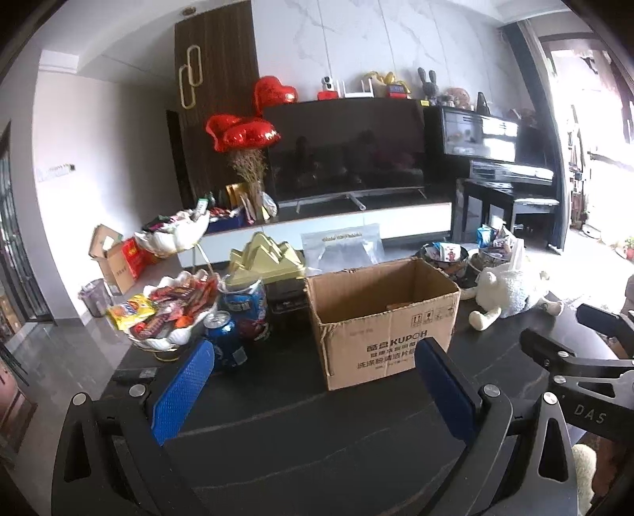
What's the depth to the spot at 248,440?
30.6 centimeters
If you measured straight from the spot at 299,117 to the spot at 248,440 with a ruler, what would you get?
172.1 centimeters
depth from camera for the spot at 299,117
142.7 centimeters
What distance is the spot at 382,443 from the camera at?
27.9 centimeters
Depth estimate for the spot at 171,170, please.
304.8 centimeters
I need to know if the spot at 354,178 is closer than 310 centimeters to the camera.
Yep
